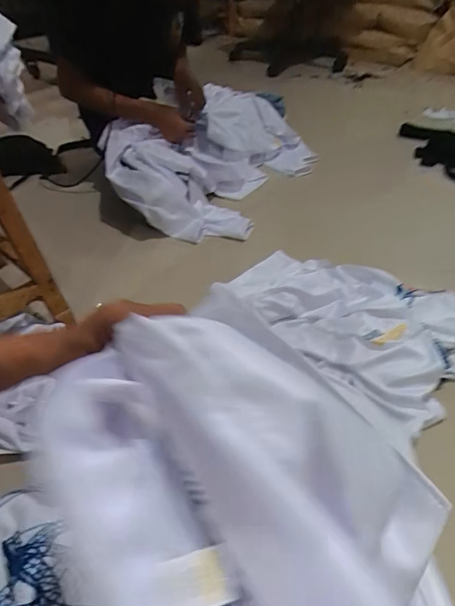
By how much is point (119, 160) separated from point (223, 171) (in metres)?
0.30

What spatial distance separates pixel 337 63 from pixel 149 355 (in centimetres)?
212.5

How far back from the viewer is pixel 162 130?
115.1 centimetres

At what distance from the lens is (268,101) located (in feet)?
4.42

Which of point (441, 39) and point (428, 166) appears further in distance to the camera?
point (441, 39)

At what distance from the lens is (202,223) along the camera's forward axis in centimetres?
107.9

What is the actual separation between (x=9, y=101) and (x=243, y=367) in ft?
1.79

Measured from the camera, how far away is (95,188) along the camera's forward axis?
119.7cm

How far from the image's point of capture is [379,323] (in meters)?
0.76

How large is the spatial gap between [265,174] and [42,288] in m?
0.79

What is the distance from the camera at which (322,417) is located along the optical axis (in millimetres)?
235

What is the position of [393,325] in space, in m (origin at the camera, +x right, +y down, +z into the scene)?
(0.299, 0.040, 0.758)

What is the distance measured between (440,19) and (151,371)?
8.570ft

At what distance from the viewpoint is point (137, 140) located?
1.06 m

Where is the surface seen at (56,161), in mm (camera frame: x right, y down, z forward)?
(-526, -436, 1301)

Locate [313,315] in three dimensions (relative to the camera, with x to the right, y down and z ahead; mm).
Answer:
(166, 25, 818)

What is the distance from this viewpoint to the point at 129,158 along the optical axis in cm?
107.0

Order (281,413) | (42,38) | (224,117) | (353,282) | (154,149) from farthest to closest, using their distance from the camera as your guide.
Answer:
(42,38), (224,117), (154,149), (353,282), (281,413)

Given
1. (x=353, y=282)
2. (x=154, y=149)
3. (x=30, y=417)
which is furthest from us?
(x=154, y=149)

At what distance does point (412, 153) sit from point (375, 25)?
118.6cm

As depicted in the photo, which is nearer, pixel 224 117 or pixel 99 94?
pixel 99 94

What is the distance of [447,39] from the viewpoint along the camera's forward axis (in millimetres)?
2137

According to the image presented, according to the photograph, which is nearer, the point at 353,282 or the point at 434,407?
the point at 434,407
